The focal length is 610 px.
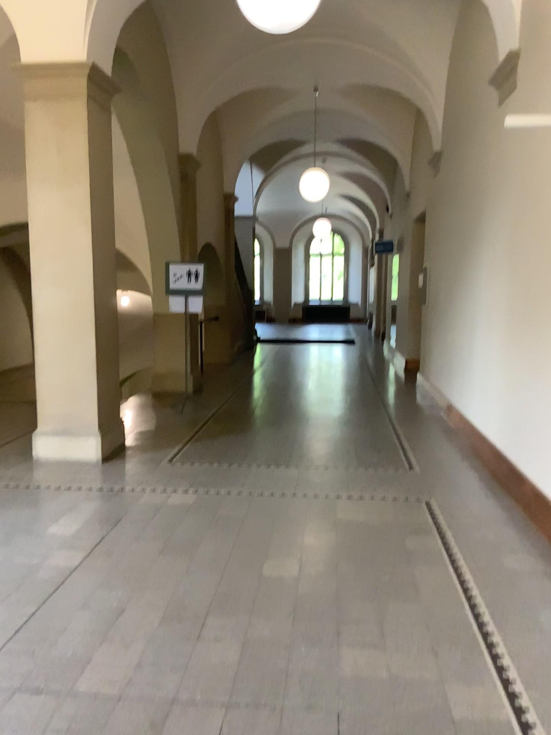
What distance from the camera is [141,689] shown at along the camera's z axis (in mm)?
2379

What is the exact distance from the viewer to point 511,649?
2693 millimetres

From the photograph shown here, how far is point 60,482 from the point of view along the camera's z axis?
4906mm

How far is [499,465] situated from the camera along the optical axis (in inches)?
182

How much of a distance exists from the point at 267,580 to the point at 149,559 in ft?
2.38

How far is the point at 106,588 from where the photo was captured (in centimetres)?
320

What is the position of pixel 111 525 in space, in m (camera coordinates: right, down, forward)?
(-1.08, 1.11, 4.08)

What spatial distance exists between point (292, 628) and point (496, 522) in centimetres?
195

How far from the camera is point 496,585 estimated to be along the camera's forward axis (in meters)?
3.28

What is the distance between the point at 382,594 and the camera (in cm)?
318

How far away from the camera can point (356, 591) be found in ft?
10.5

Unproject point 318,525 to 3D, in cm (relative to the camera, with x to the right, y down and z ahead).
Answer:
(30, 112, 412)

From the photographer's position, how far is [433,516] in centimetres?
429

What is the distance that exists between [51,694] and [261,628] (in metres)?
0.93

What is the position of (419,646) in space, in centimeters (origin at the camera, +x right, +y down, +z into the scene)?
(64, 127, 270)
